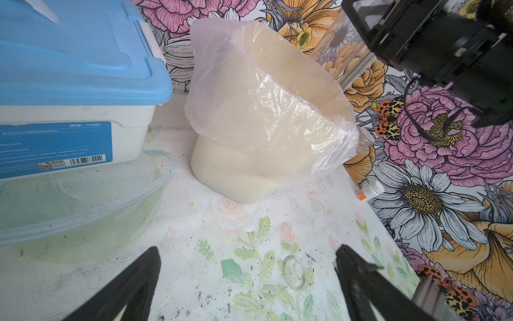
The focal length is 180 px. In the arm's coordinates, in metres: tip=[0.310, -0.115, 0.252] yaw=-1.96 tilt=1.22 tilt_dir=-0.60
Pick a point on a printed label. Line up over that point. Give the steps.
Printed label: at (50, 146)
Where the gripper would land: (168, 295)
Error right in the image ≈ -0.192 m
Error up in the image ≈ 0.134 m
Image right, in the arm's axes = (cos(yaw), sin(yaw)) = (cos(-1.96), sin(-1.96)) = (-0.379, -0.925)
Image up, in the arm's axes = (-sin(yaw), cos(yaw)) = (0.925, -0.379)
Move = error right * image right + error up * image up = -0.192 * (-0.379, -0.925) + 0.134 * (0.925, -0.379) = (0.197, 0.127) m
Target = tip + move = (0.310, -0.115) + (0.197, 0.127) = (0.507, 0.012) m
Distance to move = sqrt(0.197^2 + 0.127^2) = 0.234 m
Lined up already (within 0.02 m)? 0.234 >= 0.02, so no
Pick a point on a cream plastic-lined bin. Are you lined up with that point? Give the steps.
Cream plastic-lined bin: at (86, 80)
Where the gripper would land: (168, 295)
Error right in the image ≈ -0.153 m
Error up in the image ≈ 0.154 m
Image right, in the arm's axes = (cos(yaw), sin(yaw)) = (cos(-1.96), sin(-1.96)) = (-0.379, -0.925)
Image up, in the arm's axes = (-sin(yaw), cos(yaw)) = (0.925, -0.379)
Move = error right * image right + error up * image up = -0.153 * (-0.379, -0.925) + 0.154 * (0.925, -0.379) = (0.200, 0.083) m
Target = tip + move = (0.310, -0.115) + (0.200, 0.083) = (0.510, -0.032) m
Distance to move = sqrt(0.200^2 + 0.083^2) = 0.217 m
Lined up (within 0.02 m)? 0.217 >= 0.02, so no
